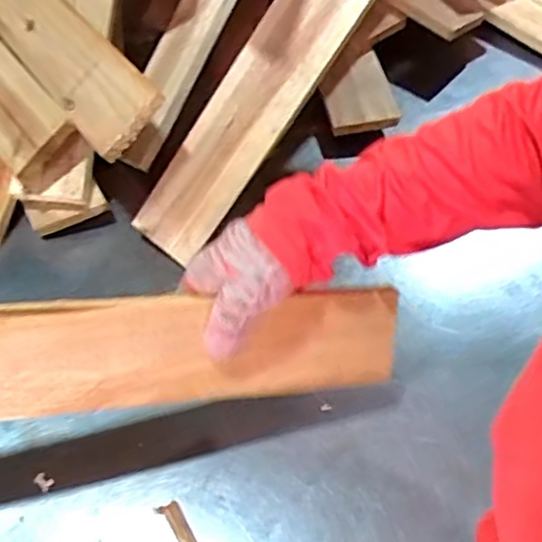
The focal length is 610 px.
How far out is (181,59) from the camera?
2.218 ft

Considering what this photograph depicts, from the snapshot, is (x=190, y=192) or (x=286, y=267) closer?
(x=286, y=267)

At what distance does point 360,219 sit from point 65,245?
1.260 feet

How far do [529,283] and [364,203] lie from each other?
0.923 feet

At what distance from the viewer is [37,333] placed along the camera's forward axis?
39.1 cm

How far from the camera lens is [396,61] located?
2.623 feet

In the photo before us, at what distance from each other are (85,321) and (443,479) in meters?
0.308

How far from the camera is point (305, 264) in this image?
0.410 meters

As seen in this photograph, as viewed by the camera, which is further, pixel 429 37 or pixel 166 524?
pixel 429 37

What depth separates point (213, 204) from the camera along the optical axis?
2.020ft

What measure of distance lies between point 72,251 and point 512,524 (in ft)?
1.730

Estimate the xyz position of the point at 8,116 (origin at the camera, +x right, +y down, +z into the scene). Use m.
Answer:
(-0.266, -0.155, 0.628)

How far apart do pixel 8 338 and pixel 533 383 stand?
12.09 inches

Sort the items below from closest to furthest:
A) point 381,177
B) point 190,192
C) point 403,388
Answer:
point 381,177 < point 403,388 < point 190,192

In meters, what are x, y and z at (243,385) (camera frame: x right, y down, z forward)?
(-0.021, 0.086, 0.449)

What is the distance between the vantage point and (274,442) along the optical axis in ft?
1.680

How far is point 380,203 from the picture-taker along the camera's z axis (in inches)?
15.82

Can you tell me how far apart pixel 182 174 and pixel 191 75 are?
0.412ft

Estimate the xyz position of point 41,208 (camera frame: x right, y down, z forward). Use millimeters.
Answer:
(-241, -65, 645)

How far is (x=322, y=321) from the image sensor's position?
1.490 feet

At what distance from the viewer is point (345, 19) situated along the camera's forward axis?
1.871ft

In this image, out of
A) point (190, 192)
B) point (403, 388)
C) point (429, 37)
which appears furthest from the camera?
point (429, 37)

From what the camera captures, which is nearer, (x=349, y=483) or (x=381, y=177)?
(x=381, y=177)
